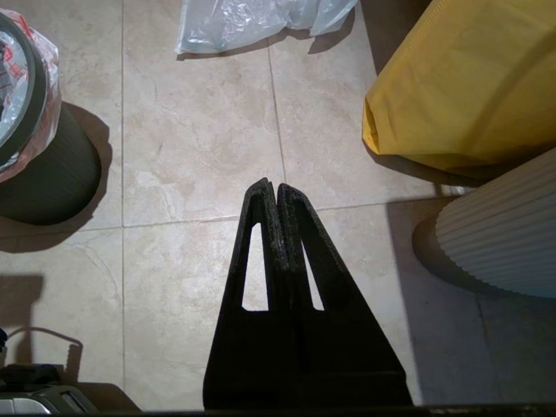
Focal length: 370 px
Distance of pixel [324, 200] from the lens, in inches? Around 27.7 in
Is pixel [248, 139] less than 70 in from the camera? Yes
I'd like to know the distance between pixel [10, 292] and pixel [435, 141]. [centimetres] Around 75.1 cm
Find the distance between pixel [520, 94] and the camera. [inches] Around 18.9 in
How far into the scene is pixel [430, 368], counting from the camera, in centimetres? Around 63.4 cm
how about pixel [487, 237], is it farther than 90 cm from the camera No
